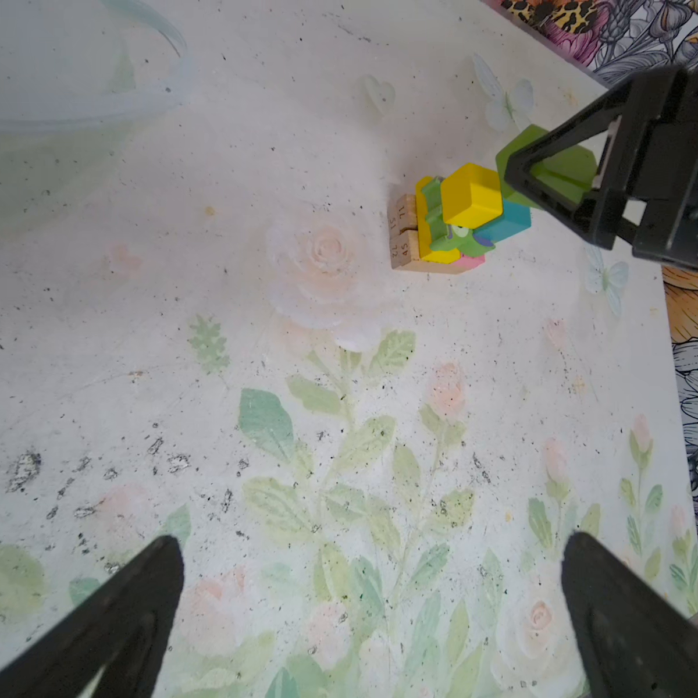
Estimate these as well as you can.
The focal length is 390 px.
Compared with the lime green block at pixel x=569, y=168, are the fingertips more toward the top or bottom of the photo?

bottom

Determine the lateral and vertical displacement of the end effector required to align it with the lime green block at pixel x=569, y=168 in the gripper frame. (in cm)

11.9 to the right, 6.7 up

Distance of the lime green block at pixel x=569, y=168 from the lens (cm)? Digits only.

23.3

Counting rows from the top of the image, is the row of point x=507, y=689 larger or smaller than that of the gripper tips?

larger

